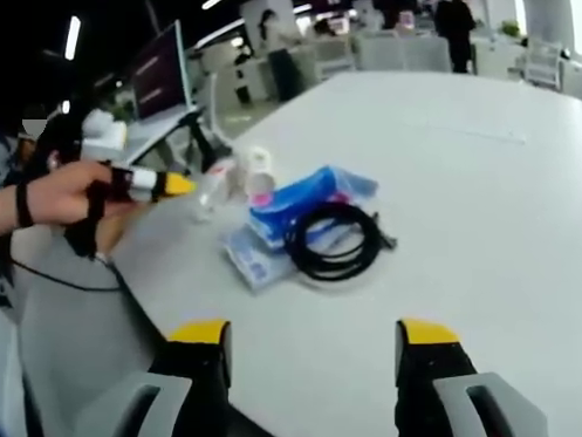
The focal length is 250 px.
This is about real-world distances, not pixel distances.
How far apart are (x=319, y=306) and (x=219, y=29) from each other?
5.04 m

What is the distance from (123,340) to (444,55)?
1372 millimetres

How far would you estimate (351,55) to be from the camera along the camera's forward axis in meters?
2.56

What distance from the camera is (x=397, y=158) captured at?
38.8cm

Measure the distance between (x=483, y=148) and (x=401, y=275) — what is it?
31.8 centimetres

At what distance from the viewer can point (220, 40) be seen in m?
3.62

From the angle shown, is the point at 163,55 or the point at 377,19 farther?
the point at 377,19

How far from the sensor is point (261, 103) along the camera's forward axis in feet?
12.46

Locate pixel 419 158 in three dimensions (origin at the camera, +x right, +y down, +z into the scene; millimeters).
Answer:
(218, -101, 371)

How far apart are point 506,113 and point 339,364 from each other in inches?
26.66

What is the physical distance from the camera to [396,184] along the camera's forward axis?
0.34 m

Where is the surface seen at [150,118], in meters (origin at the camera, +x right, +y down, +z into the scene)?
(-0.443, -0.305, 0.639)

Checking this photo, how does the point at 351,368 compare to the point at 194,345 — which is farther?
the point at 351,368

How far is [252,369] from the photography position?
0.683ft

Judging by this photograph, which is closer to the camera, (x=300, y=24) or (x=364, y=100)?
(x=364, y=100)

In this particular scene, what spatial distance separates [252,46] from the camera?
3.51 m

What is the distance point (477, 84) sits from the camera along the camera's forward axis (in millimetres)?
586
